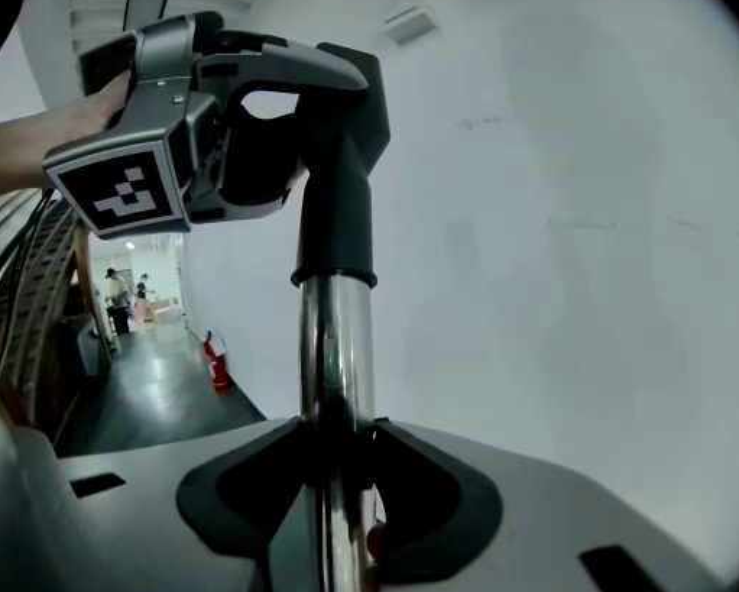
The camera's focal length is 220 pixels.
> If I drew a straight line from the red fire extinguisher @ (214, 361) to the chrome vacuum wand @ (334, 366), how long would it be? Use m. Number only.
1.569
> How far from the camera would you say the chrome vacuum wand @ (334, 366) is? Use m. Number only.
0.092
> Looking at this photo, what's the depth of the red fire extinguisher @ (214, 361)? Use m. Number only.
1.214
> How far off is the spot at (220, 324) from whoever took this picture? Use m. Number only.
1.265
> which one closer to camera, the spot at (164, 297) or the spot at (248, 296)?
spot at (248, 296)
> Depth to the spot at (469, 148), please. Use m. Number only.
0.276
